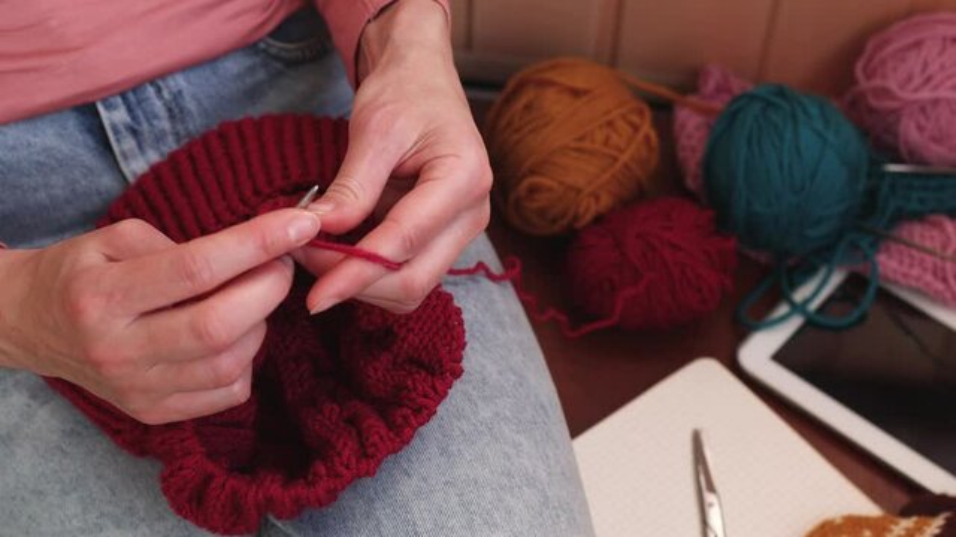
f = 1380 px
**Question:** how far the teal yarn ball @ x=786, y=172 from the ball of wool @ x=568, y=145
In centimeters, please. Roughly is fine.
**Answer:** 12 centimeters

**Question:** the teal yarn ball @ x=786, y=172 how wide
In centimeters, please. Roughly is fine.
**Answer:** 9 centimeters

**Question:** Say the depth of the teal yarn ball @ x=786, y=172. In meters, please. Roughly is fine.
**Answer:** 0.73 meters

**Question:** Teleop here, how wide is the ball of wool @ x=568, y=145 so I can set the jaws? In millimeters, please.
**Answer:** 100 millimeters

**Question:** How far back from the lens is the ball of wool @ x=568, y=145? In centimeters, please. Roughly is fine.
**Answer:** 74 centimeters

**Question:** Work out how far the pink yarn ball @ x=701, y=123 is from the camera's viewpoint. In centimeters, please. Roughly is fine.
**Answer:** 80 centimeters

